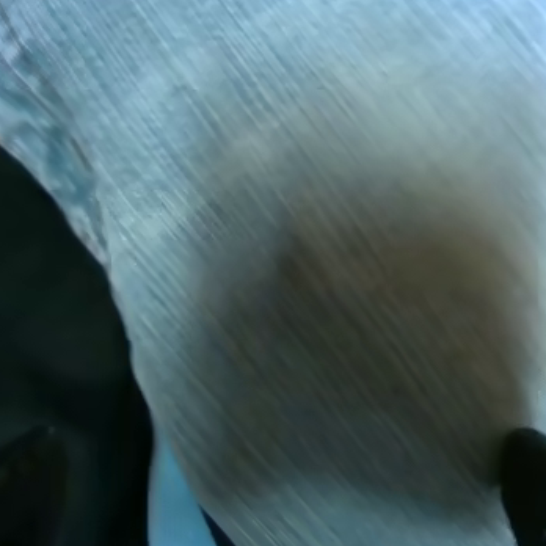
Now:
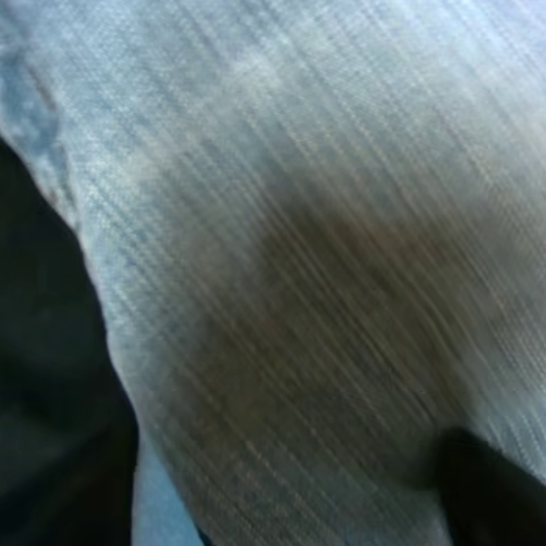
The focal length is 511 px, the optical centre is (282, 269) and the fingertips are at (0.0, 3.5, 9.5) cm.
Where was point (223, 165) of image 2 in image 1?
[227, 223]
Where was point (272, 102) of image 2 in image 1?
[265, 172]
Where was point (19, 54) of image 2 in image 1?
[64, 129]
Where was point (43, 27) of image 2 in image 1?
[85, 114]
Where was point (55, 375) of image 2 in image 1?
[81, 385]
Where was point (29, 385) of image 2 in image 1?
[58, 393]
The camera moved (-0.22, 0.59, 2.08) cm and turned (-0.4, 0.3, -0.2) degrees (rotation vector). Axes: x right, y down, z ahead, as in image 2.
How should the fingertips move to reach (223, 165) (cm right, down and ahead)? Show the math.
Same point in image 1: (227, 223)
Lens distortion: small
Corrected for the turn = (227, 223) rotated by (0.4, -0.3, 0.2) degrees = (224, 219)
Shift in y = 219 - 165 = 54 px
Pixels from centre = 219 - 269 = -50 px
Depth = (focal length × move down - pixels from centre × move ahead) / shift = (511 × 0.59 - (-50) × 2.08) / 54 = (301.49 - (-104)) / 54 = 405.49 / 54 = 7.5 cm
Right of the camera = (x - centre x) × depth / focal length = (223 - 282) × 7.5 / 511 = -0.9 cm
Down from the camera = (y - centre y) × depth / focal length = (165 - 269) × 7.5 / 511 = -1.5 cm
Offset = (right, down, depth) - fingertips = (-0.9, -1.5, 7.5) - (0.0, 3.5, 9.5) = (-0.9, -5.0, -2.0) cm
Between the fingers? no
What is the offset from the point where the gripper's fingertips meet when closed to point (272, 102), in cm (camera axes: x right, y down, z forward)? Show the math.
Same point in image 1: (265, 172)
Lens distortion: small
Corrected for the turn = (265, 172) rotated by (0.4, -0.3, 0.2) degrees = (263, 168)
Shift in y = 168 - 102 = 66 px
Pixels from centre = 168 - 269 = -101 px
Depth = (focal length × move down - pixels from centre × move ahead) / shift = (511 × 0.59 - (-101) × 2.08) / 66 = (301.49 - (-210.08)) / 66 = 511.57 / 66 = 7.8 cm
Right of the camera = (x - centre x) × depth / focal length = (272 - 282) × 7.8 / 511 = -0.2 cm
Down from the camera = (y - centre y) × depth / focal length = (102 - 269) × 7.8 / 511 = -2.5 cm
Offset = (right, down, depth) - fingertips = (-0.2, -2.5, 7.8) - (0.0, 3.5, 9.5) = (-0.2, -6.0, -1.7) cm
Between the fingers? no
